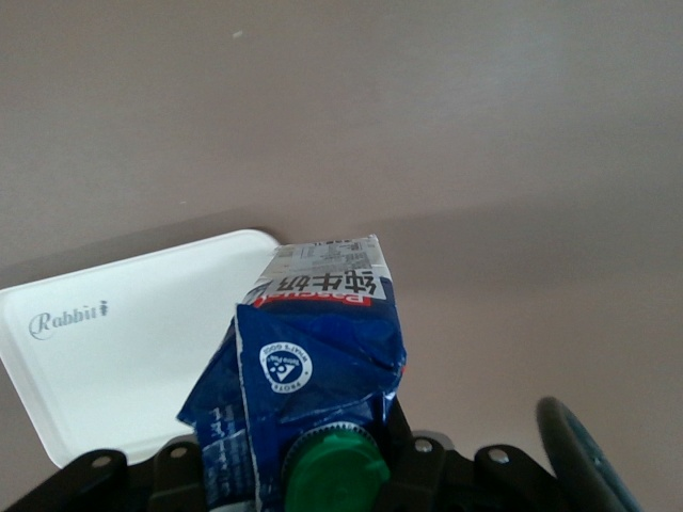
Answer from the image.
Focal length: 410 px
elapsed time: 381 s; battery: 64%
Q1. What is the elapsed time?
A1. 381 s

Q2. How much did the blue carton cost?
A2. The photo can't tell that.

Q3. how far away is the tray located at (129,341) from the camera in this shot
A3. 42.1 centimetres.

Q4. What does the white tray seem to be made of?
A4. It seems to be made of plastic.

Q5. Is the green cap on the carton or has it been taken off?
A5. The green cap is on the carton.

